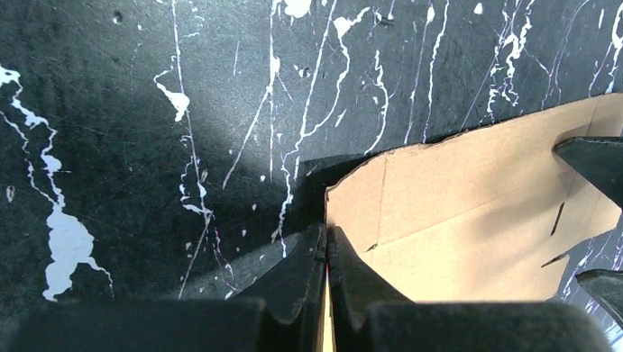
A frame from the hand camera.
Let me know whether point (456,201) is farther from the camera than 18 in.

no

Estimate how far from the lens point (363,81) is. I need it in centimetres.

14.1 cm

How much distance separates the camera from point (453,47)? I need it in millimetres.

157 mm

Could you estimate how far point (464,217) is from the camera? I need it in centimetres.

21.0 cm

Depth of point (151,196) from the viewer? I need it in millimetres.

120 mm

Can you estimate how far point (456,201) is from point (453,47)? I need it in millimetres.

80 mm

